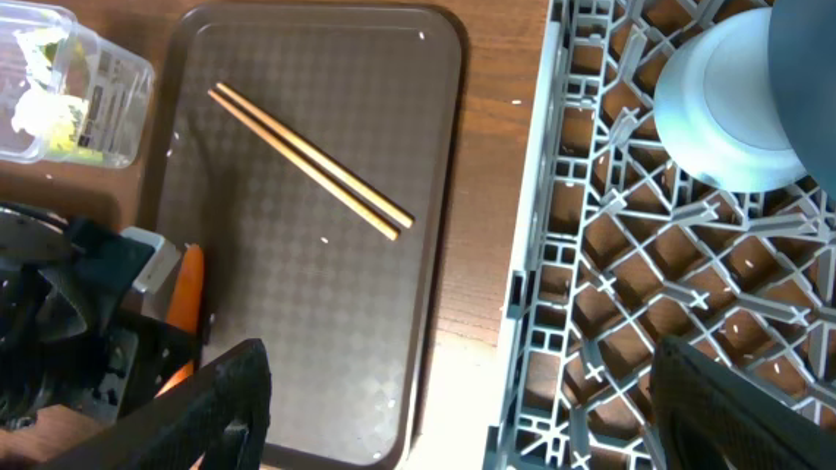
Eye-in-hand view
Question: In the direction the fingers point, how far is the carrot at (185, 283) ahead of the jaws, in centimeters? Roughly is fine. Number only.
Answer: 28

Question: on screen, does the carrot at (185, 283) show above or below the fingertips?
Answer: above

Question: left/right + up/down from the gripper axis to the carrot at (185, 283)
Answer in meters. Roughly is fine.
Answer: left: 0.25, down: 0.17

